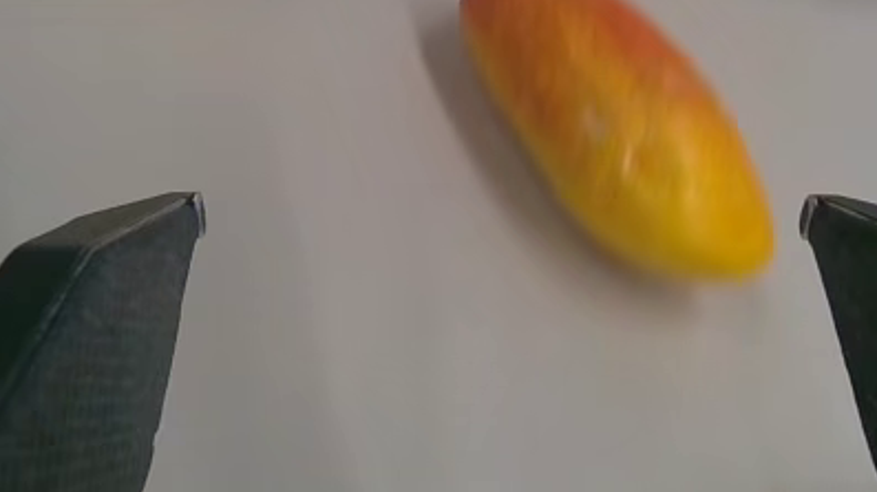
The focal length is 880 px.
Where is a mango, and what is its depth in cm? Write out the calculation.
Pixel: (628, 135)
Endpoints: (544, 173), (694, 68)
Span in the image = √((694 − 544)² + (173 − 68)²) = 183 px
Real span ≈ 4.8 cm
Depth = focal length × real span ÷ span in the image = 880 × 4.8 ÷ 183 = 23.1 cm
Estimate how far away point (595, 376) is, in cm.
20.7
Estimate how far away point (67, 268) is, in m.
0.070
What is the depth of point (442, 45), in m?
0.270
